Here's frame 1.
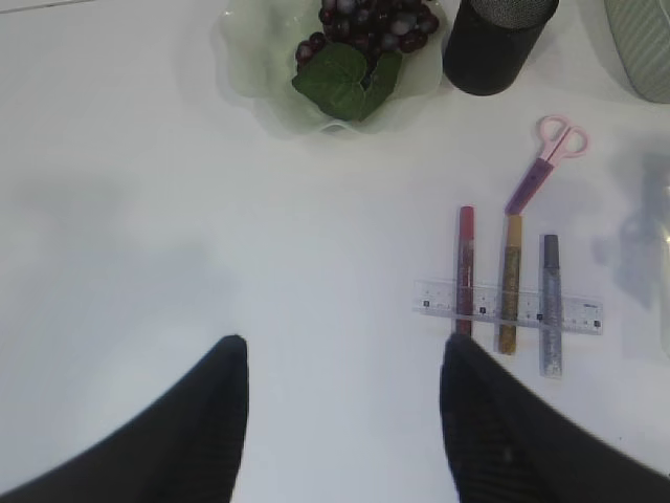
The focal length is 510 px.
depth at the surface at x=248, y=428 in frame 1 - 44 cm
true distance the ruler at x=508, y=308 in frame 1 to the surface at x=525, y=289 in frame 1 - 3 cm
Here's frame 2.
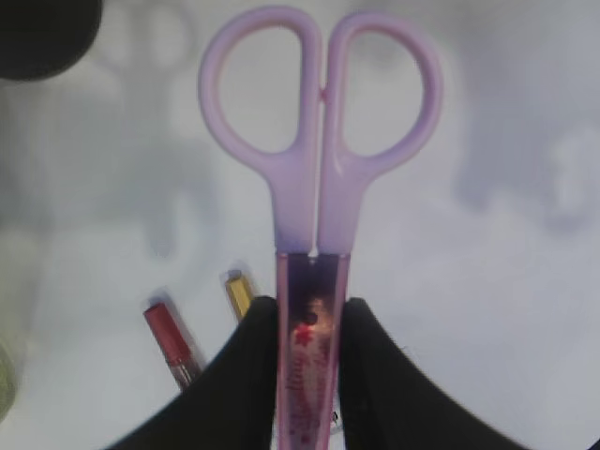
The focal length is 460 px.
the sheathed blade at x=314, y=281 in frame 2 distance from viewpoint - 11 cm
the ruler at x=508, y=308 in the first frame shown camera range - 46 cm
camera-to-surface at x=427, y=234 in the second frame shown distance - 28 cm
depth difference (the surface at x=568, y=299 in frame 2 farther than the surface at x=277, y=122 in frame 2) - 4 cm
